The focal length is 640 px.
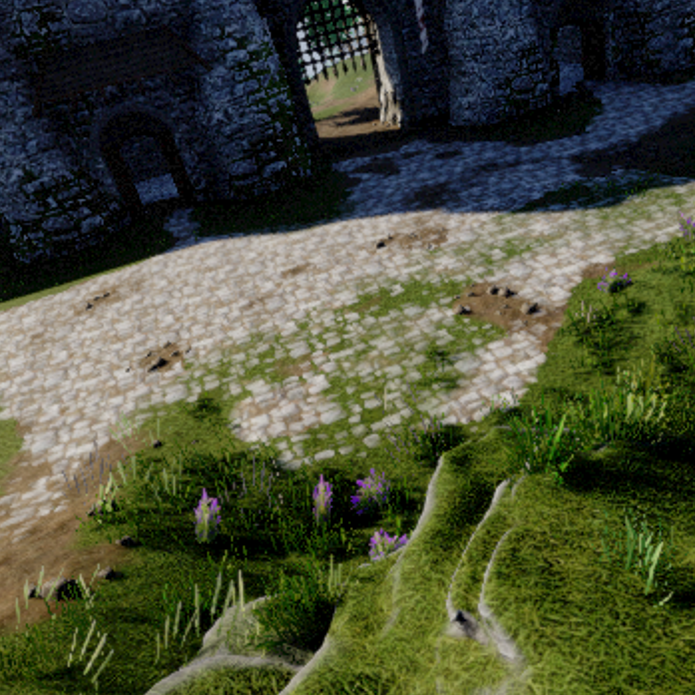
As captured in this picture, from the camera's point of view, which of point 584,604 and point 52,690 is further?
point 52,690

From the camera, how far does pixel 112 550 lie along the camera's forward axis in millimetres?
8985

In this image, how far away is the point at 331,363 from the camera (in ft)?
44.3

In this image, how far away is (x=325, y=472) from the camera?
10562 millimetres

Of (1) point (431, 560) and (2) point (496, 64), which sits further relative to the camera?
(2) point (496, 64)

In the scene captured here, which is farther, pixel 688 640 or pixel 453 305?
pixel 453 305

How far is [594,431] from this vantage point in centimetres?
649

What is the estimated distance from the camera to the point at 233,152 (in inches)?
1031

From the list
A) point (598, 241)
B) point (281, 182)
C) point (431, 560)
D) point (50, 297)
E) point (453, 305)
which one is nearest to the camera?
point (431, 560)

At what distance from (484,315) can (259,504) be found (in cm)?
641

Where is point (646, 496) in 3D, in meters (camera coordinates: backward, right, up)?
(-5.61, 2.77, -1.38)

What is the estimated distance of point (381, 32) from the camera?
31.7 m

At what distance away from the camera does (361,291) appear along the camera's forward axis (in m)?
16.1

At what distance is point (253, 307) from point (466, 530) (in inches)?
452

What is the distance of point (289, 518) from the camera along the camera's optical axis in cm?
919

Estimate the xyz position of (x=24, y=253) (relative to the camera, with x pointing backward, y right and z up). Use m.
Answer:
(-25.69, -12.19, 3.49)

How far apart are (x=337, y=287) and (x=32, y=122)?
48.1 ft

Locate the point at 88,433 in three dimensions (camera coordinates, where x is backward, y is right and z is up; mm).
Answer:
(-13451, -5243, -1797)

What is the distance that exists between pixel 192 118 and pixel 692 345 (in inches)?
849

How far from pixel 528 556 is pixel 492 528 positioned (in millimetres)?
496

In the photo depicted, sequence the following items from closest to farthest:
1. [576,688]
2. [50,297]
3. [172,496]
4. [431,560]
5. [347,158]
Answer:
[576,688]
[431,560]
[172,496]
[50,297]
[347,158]

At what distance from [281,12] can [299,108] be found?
3800 mm

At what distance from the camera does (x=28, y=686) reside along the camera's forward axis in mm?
6402
